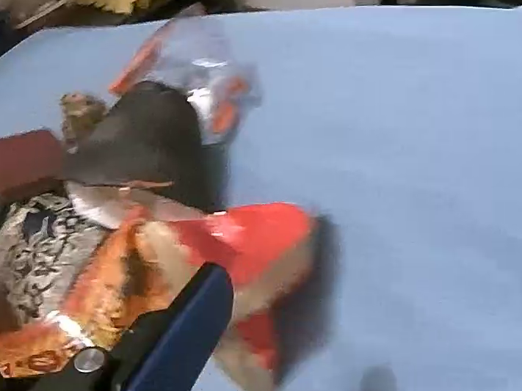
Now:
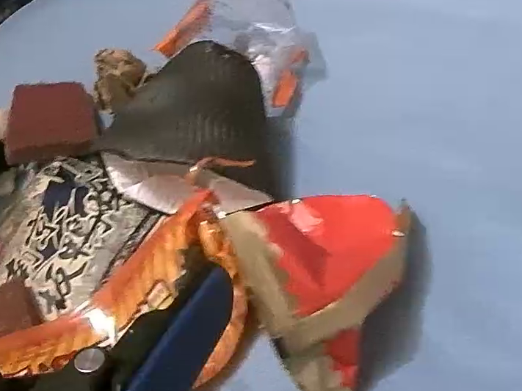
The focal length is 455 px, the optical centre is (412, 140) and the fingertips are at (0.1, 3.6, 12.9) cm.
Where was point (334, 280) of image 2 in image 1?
[236, 271]
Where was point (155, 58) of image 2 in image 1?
[110, 98]
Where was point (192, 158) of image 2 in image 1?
[127, 181]
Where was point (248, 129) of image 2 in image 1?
[185, 154]
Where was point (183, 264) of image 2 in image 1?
[127, 270]
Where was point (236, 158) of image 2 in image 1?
[158, 180]
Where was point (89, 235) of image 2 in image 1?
[58, 254]
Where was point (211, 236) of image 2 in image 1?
[145, 245]
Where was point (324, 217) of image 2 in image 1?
[241, 224]
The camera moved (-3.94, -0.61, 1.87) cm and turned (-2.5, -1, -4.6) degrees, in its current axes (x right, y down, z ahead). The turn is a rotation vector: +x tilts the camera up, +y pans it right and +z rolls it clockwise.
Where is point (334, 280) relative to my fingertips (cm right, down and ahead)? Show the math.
Same point in image 1: (236, 271)
Lens distortion: too large to triangulate
Estimated depth ≈ 12.9 cm
Right of the camera ≈ -2.3 cm
Down from the camera ≈ 4.1 cm
From the fingertips = (right, down, depth) − fingertips = (-2.3, 4.1, 12.9) − (0.1, 3.6, 12.9) = (-2.4, 0.5, 0.0) cm
Is that point where the fingertips would close? maybe
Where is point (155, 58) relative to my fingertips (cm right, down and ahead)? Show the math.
Same point in image 1: (110, 98)
Lens distortion: too large to triangulate
Estimated depth ≈ 29.3 cm
Right of the camera ≈ -19.0 cm
Down from the camera ≈ -6.1 cm
From the fingertips = (right, down, depth) − fingertips = (-19.0, -6.1, 29.3) − (0.1, 3.6, 12.9) = (-19.1, -9.7, 16.4) cm
Is that point where the fingertips would close? no
